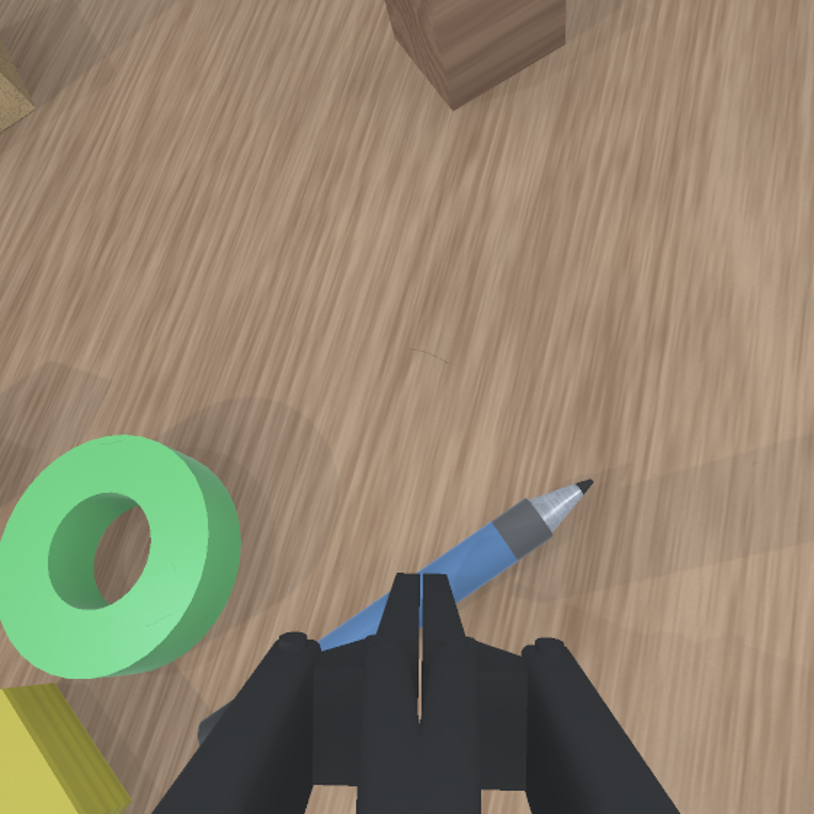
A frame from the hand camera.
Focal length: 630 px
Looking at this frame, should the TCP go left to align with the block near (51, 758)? yes
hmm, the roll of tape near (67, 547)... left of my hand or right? left
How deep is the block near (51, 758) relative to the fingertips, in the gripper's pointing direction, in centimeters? approx. 0.6 centimeters
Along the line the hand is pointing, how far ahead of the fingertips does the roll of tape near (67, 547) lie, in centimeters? approx. 3.1 centimeters
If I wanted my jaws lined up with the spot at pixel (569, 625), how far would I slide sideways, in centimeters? 3.7 centimeters to the right
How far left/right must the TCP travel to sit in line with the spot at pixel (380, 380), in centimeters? 1.3 centimeters to the left
